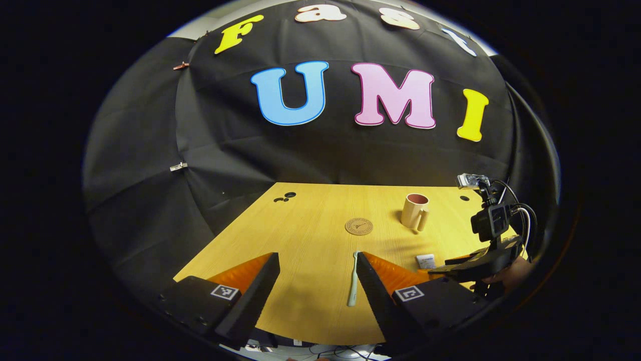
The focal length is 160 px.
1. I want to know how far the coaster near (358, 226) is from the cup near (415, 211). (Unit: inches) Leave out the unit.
7.3
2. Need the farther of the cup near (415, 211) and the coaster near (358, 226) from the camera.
coaster
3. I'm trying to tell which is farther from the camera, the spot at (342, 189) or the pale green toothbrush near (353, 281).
spot at (342, 189)
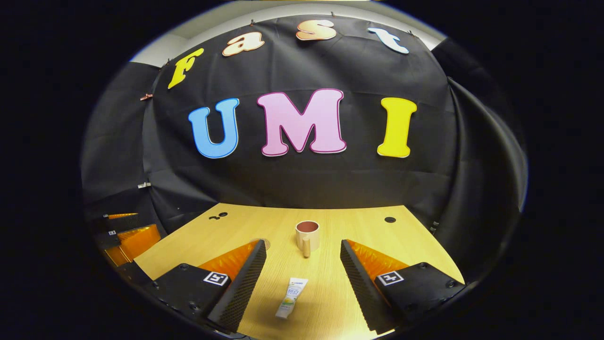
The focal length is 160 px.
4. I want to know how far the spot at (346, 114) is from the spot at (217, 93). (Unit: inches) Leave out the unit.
23.6
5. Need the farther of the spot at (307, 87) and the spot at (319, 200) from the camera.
spot at (319, 200)
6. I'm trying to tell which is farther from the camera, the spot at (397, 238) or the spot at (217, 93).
spot at (217, 93)
